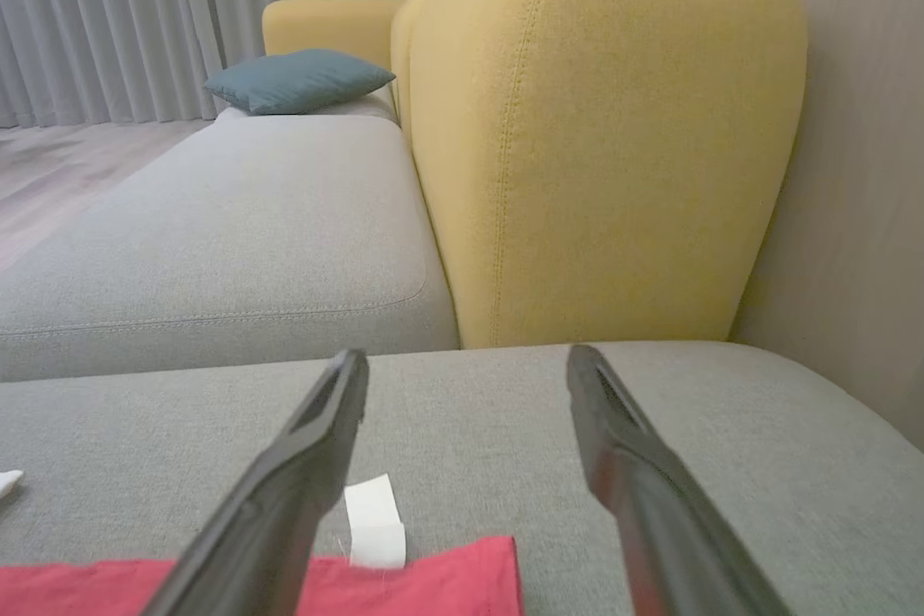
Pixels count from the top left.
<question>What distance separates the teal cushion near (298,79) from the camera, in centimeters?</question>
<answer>146.6 cm</answer>
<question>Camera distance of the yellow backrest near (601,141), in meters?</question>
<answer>0.425 m</answer>
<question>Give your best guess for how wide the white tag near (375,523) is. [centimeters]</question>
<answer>2.6 cm</answer>
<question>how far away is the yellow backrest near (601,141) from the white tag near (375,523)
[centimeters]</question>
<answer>35.1 cm</answer>
